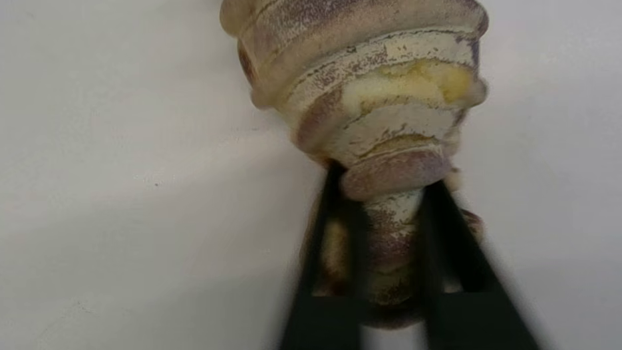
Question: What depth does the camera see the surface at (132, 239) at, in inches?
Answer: 6.0 in

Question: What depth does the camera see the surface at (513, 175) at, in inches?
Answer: 5.7 in

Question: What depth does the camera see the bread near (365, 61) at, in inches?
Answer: 3.6 in

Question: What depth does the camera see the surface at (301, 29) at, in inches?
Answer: 3.7 in

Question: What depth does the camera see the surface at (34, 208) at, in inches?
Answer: 6.1 in

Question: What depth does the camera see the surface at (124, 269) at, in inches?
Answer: 6.0 in

